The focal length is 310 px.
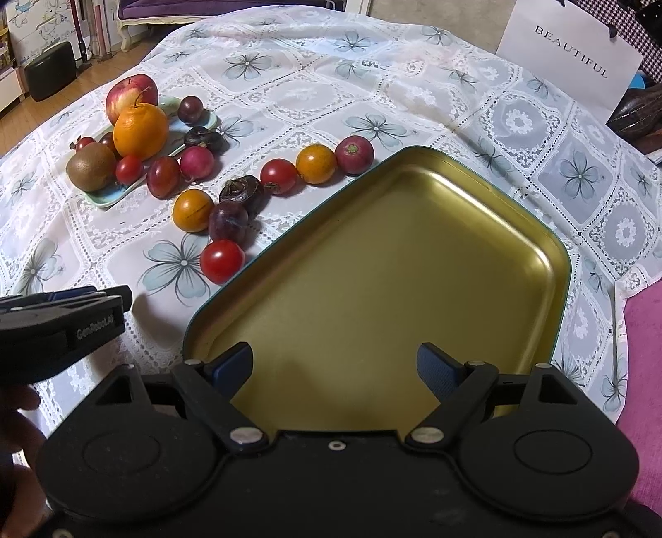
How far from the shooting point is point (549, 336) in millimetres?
202

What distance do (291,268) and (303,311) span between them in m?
0.03

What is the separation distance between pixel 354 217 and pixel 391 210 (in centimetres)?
3.9

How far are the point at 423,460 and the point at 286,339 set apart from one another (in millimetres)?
161

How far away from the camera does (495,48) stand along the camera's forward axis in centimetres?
49.1

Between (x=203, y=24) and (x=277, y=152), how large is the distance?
0.60 m

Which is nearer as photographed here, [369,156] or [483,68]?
[369,156]

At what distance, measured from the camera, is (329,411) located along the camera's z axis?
182mm

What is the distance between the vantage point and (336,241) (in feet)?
0.81

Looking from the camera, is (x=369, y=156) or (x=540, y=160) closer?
(x=369, y=156)

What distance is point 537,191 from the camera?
36.9 cm

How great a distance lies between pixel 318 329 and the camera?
209 millimetres

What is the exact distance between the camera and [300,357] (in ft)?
0.65

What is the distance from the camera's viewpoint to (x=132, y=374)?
0.07 meters

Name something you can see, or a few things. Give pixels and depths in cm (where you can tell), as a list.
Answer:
- empty gold tray (414, 265): 25.1 cm
- white paper bag (569, 54)

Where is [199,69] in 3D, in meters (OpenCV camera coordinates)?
(-0.214, -0.312, 0.360)

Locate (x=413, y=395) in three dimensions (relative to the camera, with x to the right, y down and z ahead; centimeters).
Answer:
(5.1, 8.4, 19.6)
